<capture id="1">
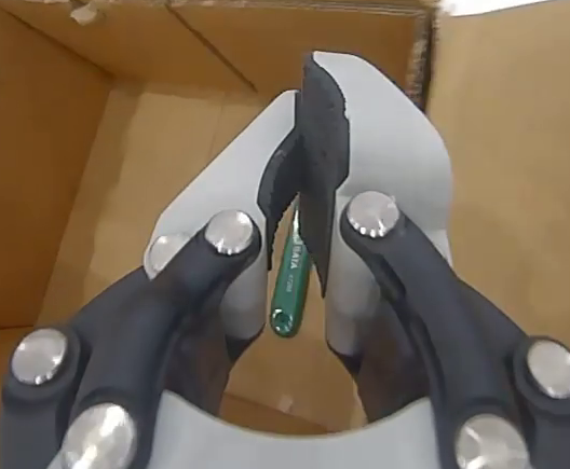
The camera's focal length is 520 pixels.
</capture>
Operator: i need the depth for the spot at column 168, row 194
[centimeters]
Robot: 43.4cm
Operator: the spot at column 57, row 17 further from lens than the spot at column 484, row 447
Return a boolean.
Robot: True
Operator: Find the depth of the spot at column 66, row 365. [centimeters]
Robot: 7.7cm
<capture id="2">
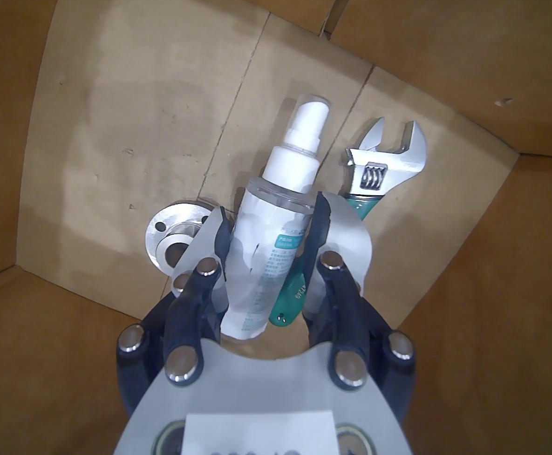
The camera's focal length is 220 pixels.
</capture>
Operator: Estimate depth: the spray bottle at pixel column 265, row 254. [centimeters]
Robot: 11.5cm
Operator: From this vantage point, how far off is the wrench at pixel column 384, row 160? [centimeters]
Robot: 12.3cm
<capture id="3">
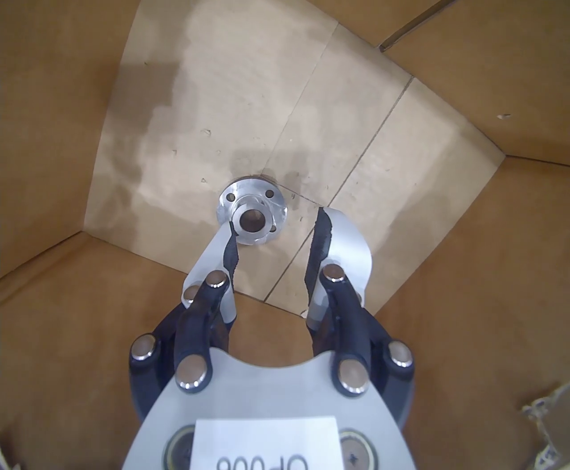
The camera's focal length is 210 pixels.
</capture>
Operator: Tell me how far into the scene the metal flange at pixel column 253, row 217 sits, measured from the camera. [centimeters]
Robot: 16.6cm
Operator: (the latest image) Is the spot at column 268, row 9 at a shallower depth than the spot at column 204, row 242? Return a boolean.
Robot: True
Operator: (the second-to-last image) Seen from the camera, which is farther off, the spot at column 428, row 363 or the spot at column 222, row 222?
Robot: The spot at column 428, row 363
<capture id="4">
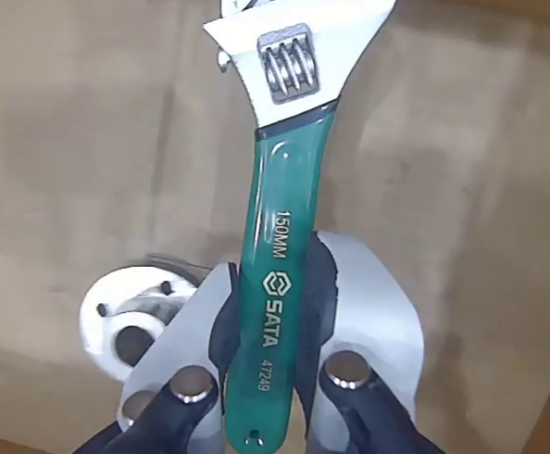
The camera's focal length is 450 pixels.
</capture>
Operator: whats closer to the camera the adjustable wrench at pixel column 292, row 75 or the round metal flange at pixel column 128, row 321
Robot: The adjustable wrench
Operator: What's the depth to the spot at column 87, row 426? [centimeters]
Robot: 19.5cm
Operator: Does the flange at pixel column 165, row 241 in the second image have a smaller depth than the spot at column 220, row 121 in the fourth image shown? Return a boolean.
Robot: True
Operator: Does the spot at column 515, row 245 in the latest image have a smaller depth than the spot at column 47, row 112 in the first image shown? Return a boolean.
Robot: True
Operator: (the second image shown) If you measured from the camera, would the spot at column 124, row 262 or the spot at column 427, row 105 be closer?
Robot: The spot at column 427, row 105
